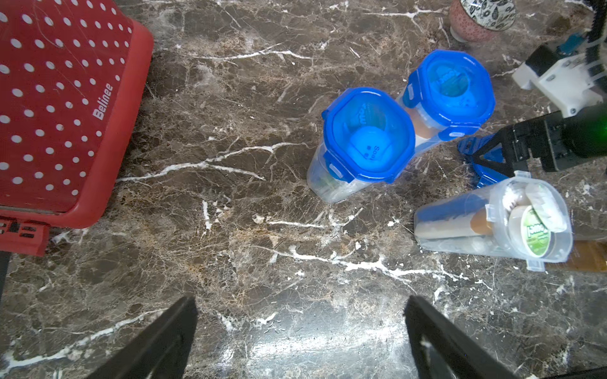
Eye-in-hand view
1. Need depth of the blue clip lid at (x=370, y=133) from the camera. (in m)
0.188 m
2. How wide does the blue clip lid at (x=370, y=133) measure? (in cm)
8.5 cm
